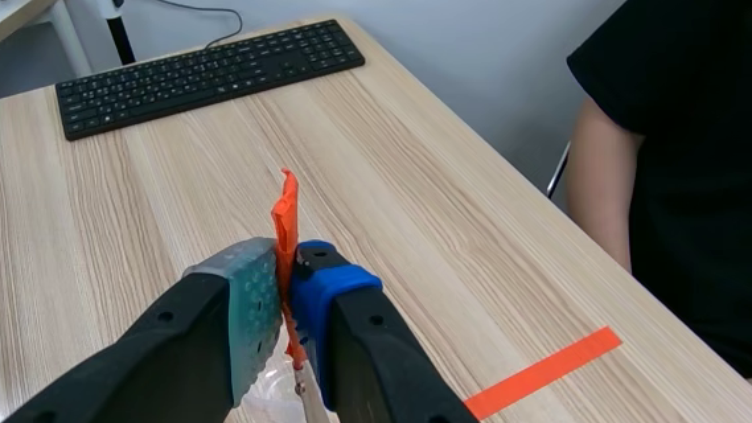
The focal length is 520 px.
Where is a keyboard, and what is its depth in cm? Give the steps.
Location: (136, 93)
Edge pixels: (59, 113), (349, 41)
Span in pixels = sqrt((349 - 59)^2 + (113 - 41)^2) = 299 px
Physical span ≈ 42.2 cm
Depth = focal length * physical span / span in pixels = 520 * 42.2 / 299 = 73.4 cm
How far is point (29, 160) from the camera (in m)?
0.645
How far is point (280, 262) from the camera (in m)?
0.126
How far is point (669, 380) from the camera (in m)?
0.441
